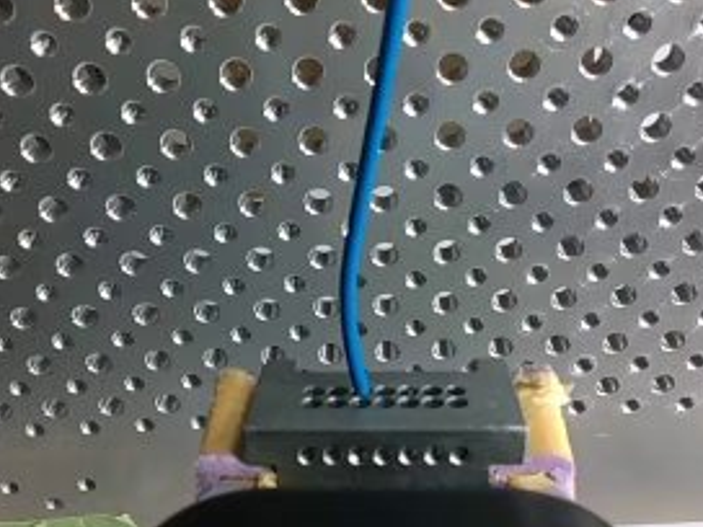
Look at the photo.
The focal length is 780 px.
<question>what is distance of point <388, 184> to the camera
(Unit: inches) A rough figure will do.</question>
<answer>9</answer>
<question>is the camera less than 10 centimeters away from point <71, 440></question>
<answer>no</answer>
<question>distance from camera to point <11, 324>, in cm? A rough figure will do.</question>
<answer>26</answer>
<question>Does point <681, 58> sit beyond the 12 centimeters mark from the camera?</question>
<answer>yes</answer>
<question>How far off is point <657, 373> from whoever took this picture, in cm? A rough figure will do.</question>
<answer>28</answer>
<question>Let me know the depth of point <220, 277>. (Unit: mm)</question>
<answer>254</answer>
